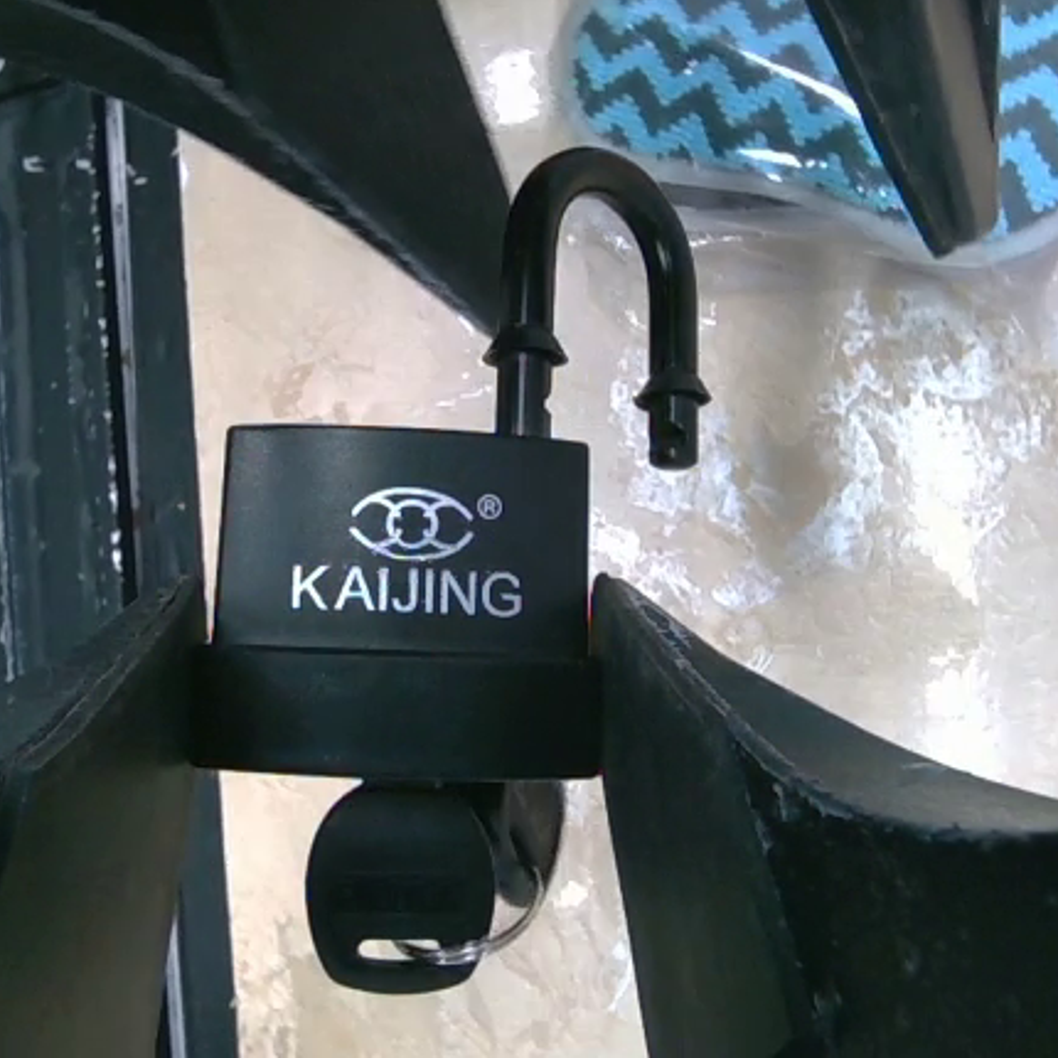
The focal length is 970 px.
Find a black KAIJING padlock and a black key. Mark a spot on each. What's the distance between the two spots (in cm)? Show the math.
Black KAIJING padlock: pixel (404, 586), depth ≈ 13.0 cm
Black key: pixel (404, 899), depth ≈ 13.0 cm
Gap in the image plane ≈ 4.2 cm
Depth gap = 13.0 − 13.0 = 0.0 cm
Distance = √(gap in the image plane² + depth gap²) = √(4.2² + 0.0²) = 4.2 cm
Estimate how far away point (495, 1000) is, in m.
0.35
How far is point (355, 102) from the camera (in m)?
0.15
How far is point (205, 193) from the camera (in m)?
0.40
